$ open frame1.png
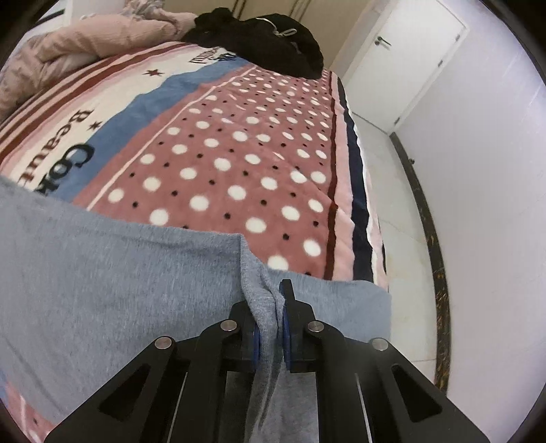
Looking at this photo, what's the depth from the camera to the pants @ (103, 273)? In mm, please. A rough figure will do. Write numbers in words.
One hundred twenty-five millimetres.
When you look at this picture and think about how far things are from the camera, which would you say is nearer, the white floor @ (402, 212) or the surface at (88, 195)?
The surface at (88, 195).
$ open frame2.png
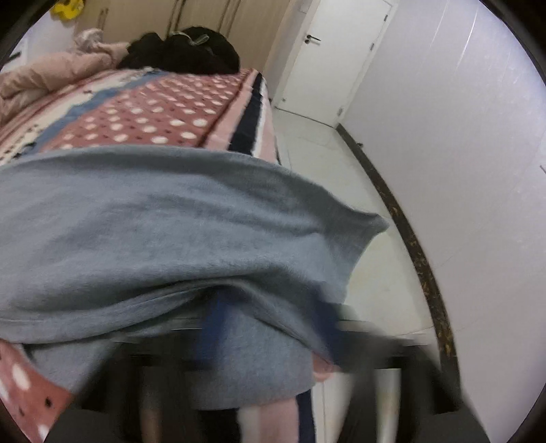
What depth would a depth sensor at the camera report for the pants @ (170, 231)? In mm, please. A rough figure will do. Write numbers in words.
One hundred twenty-six millimetres.
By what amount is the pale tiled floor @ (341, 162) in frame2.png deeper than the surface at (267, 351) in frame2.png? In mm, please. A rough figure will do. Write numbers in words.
One thousand five hundred forty-five millimetres.
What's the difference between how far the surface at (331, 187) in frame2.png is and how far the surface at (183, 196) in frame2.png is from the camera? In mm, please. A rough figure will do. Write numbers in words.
One thousand one hundred sixty-nine millimetres.
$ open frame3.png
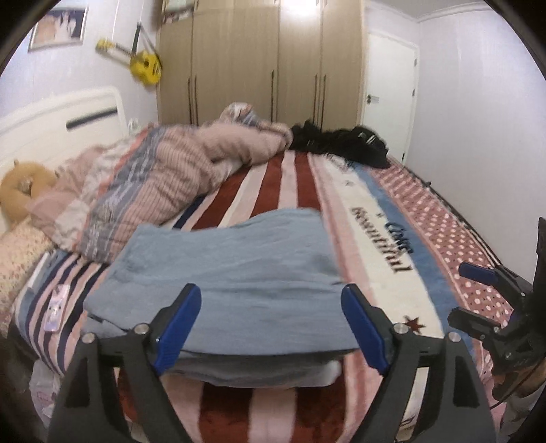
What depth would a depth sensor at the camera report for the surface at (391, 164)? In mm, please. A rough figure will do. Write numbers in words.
One thousand forty-six millimetres.
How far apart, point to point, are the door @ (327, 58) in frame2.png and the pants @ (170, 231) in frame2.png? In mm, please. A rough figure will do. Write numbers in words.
Two thousand five hundred fifty-nine millimetres.
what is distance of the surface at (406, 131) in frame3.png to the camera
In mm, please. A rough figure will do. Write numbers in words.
Two thousand two hundred ninety-one millimetres.
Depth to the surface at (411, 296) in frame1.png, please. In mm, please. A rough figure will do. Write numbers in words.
Nine hundred twenty-nine millimetres.
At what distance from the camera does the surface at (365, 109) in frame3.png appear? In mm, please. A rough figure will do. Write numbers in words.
Two thousand two hundred eleven millimetres.
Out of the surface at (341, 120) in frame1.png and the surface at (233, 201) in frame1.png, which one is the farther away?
The surface at (341, 120) in frame1.png.
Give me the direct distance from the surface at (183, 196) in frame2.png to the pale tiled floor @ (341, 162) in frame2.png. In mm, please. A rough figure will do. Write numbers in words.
One thousand seven hundred forty-seven millimetres.
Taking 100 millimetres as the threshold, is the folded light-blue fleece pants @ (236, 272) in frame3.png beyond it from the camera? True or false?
True.
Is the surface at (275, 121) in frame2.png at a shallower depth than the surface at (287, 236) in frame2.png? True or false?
False.
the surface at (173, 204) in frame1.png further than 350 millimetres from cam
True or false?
False.
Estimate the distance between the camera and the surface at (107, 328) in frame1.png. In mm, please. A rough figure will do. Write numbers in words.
One hundred six millimetres.
